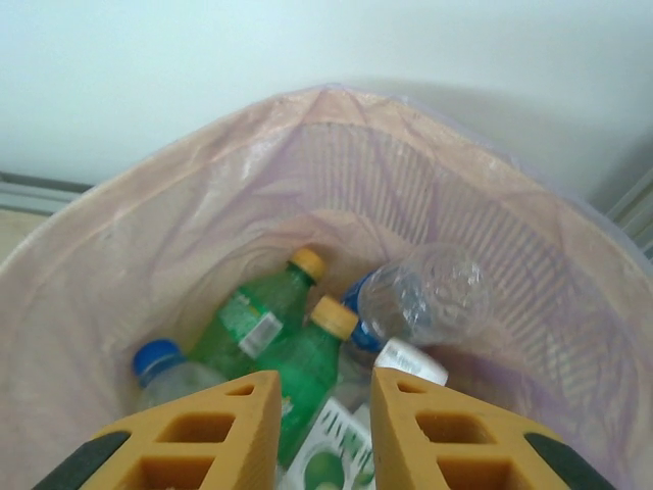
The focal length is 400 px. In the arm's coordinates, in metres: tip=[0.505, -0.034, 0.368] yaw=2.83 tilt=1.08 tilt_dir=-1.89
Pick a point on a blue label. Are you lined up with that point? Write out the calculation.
Blue label: pixel (365, 341)
Spot straight below the gripper: (321, 465)
Gap right in the picture: about 0.031 m
Gap up in the picture: about 0.081 m
Picture right, in the arm's axes = (cos(yaw), sin(yaw)) = (cos(2.83), sin(2.83)) = (-0.952, 0.307)
Picture up, in the arm's axes = (-sin(yaw), cos(yaw)) = (-0.307, -0.952)
Move = gap right * picture right + gap up * picture up = 0.031 * (-0.952, 0.307) + 0.081 * (-0.307, -0.952) = (-0.054, -0.068) m
Target = tip + move = (0.505, -0.034) + (-0.054, -0.068) = (0.451, -0.102) m
Length of the move = sqrt((-0.054)^2 + (-0.068)^2) = 0.087 m
Lined up (within 0.02 m)? 0.087 >= 0.02, so no
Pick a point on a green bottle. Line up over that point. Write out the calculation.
Green bottle: pixel (261, 313)
Spot straight below the gripper: (321, 465)
Gap right in the picture: about -0.046 m
Gap up in the picture: about 0.101 m
Picture right, in the arm's axes = (cos(yaw), sin(yaw)) = (cos(2.83), sin(2.83)) = (-0.952, 0.307)
Picture up, in the arm's axes = (-sin(yaw), cos(yaw)) = (-0.307, -0.952)
Move = gap right * picture right + gap up * picture up = -0.046 * (-0.952, 0.307) + 0.101 * (-0.307, -0.952) = (0.013, -0.110) m
Target = tip + move = (0.505, -0.034) + (0.013, -0.110) = (0.518, -0.144) m
Length of the move = sqrt(0.013^2 + (-0.110)^2) = 0.111 m
Lined up already (within 0.02 m)? 0.111 >= 0.02, so no
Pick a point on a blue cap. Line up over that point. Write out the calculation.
Blue cap: pixel (157, 349)
Spot straight below the gripper: (321, 465)
Gap right in the picture: about -0.110 m
Gap up in the picture: about 0.068 m
Picture right, in the arm's axes = (cos(yaw), sin(yaw)) = (cos(2.83), sin(2.83)) = (-0.952, 0.307)
Picture up, in the arm's axes = (-sin(yaw), cos(yaw)) = (-0.307, -0.952)
Move = gap right * picture right + gap up * picture up = -0.110 * (-0.952, 0.307) + 0.068 * (-0.307, -0.952) = (0.084, -0.099) m
Target = tip + move = (0.505, -0.034) + (0.084, -0.099) = (0.589, -0.133) m
Length of the move = sqrt(0.084^2 + (-0.099)^2) = 0.130 m
Lined up already (within 0.02 m)? 0.130 >= 0.02, so no
